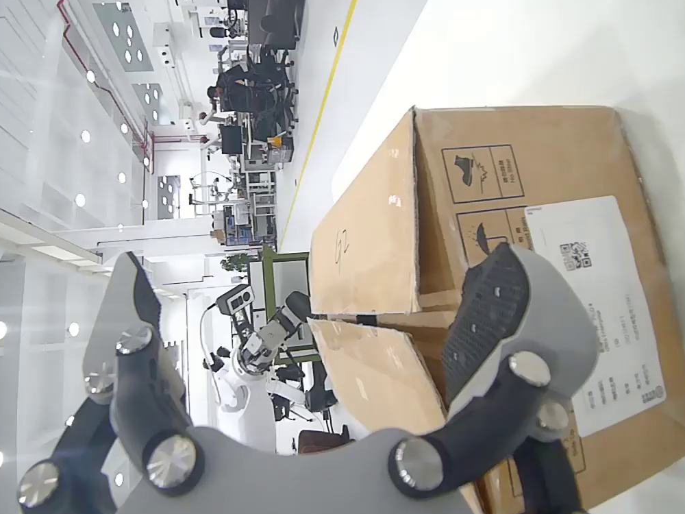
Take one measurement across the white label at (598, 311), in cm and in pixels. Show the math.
Actual span ≈ 13.0 cm
Edges: (571, 201), (625, 418)
Span in the image = sqrt((625 - 571)^2 + (418 - 201)^2) = 224 px
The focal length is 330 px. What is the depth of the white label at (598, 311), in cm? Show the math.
Depth = focal length * actual span / span in the image = 330 * 13.0 / 224 = 19.2 cm
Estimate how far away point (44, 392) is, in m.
4.576
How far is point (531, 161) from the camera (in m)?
0.198
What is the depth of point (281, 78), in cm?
419.4
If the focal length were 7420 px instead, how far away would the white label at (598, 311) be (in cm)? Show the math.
Depth = focal length * actual span / span in the image = 7420 * 13.0 / 224 = 430.6 cm
